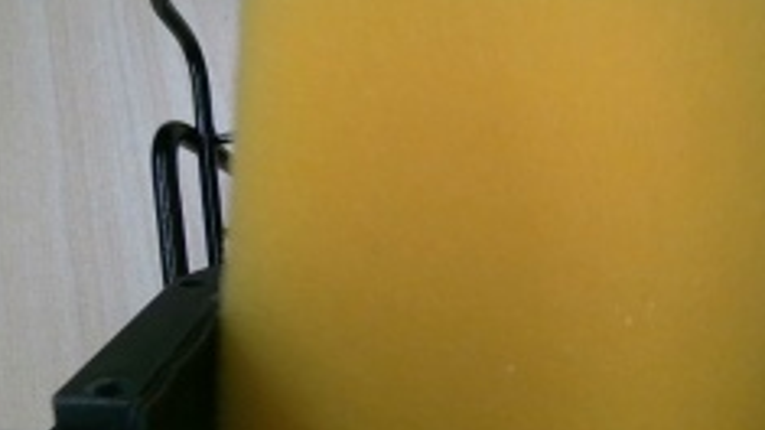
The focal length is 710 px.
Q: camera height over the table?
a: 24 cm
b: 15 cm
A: b
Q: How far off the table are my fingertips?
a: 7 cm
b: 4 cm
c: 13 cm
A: b
